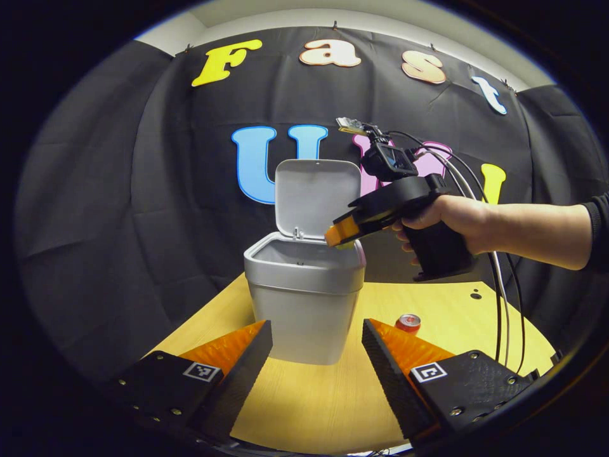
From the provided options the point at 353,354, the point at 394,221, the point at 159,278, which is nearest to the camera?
the point at 394,221

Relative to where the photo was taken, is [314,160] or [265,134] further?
[265,134]

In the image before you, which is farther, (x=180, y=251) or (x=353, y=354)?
(x=180, y=251)

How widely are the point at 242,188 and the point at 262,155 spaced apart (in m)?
0.153

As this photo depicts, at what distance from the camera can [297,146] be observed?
62.7 cm

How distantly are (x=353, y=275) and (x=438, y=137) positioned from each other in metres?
0.646

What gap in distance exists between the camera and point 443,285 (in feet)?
2.284

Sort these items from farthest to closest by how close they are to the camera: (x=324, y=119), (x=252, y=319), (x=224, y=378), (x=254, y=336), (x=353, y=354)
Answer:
(x=324, y=119), (x=252, y=319), (x=353, y=354), (x=254, y=336), (x=224, y=378)

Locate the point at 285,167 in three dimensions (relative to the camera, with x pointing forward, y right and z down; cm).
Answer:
(43.2, -4.4, -15.3)

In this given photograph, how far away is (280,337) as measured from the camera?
13.73 inches

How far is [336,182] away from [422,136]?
436 mm

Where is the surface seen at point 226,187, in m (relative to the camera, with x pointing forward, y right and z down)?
(0.707, -0.292, -0.174)

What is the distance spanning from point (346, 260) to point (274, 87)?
706mm

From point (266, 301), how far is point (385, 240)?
1.736ft

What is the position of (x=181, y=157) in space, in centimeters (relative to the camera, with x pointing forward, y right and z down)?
(67.5, -50.7, -33.4)

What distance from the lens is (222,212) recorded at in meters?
0.749

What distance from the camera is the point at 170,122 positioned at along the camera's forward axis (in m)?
0.594

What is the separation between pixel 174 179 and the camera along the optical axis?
2.292 ft

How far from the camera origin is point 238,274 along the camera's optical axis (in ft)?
2.745

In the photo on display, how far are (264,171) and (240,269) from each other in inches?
18.61

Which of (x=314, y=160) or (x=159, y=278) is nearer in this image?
(x=314, y=160)

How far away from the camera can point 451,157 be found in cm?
54.4

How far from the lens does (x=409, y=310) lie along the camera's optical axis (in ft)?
1.861
